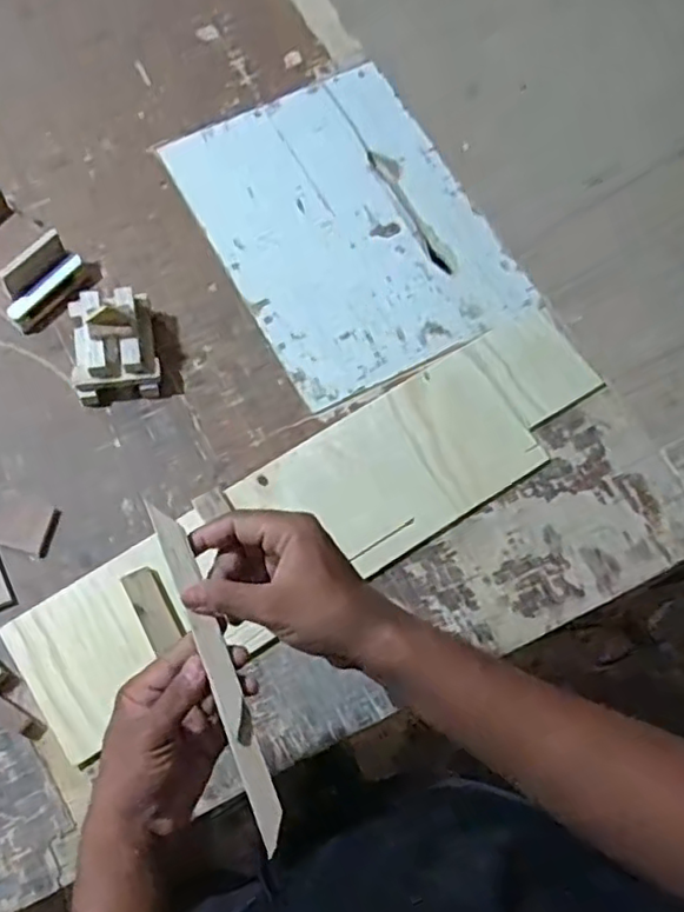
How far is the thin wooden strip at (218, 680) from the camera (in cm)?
46.5
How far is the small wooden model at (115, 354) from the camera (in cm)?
70.7
